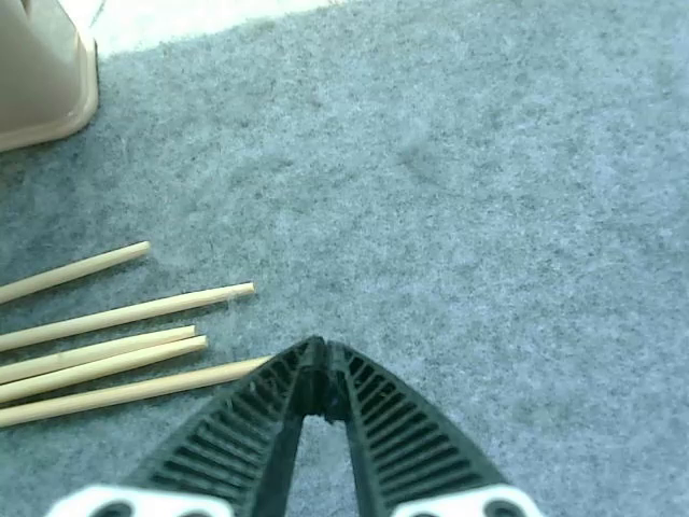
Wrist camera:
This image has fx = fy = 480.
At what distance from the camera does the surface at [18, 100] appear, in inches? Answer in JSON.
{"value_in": 7.6}
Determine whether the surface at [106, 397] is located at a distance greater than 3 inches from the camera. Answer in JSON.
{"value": true}
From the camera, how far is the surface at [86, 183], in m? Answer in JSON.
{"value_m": 0.201}
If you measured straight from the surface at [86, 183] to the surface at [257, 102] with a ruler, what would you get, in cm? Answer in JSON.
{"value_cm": 7.9}
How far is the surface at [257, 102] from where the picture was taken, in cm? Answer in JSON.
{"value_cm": 21.5}
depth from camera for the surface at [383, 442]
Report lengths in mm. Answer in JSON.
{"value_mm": 90}
